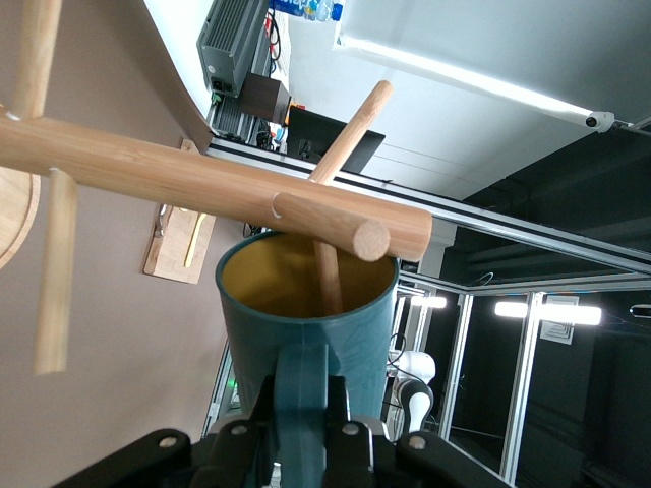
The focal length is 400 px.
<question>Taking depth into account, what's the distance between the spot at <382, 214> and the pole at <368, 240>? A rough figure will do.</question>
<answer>Approx. 15 millimetres</answer>
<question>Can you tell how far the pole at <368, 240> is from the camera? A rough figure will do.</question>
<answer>Approx. 157 millimetres</answer>
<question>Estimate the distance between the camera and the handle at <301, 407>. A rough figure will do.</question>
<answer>Approx. 125 millimetres</answer>
